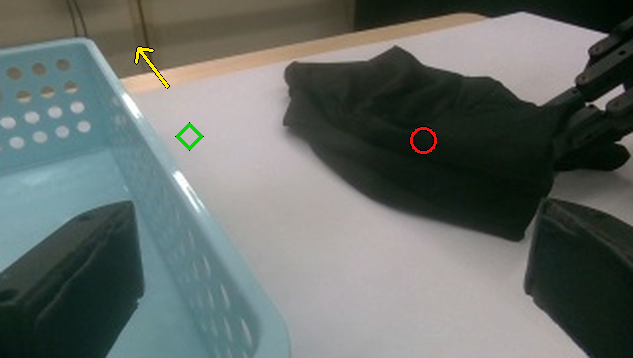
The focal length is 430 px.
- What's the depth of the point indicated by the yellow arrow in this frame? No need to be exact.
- The depth is 142 centimeters.
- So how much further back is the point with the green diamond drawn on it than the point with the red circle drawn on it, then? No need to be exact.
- Depth difference is 6 centimeters.
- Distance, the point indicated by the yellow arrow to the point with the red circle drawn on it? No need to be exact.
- I get 138 centimeters.
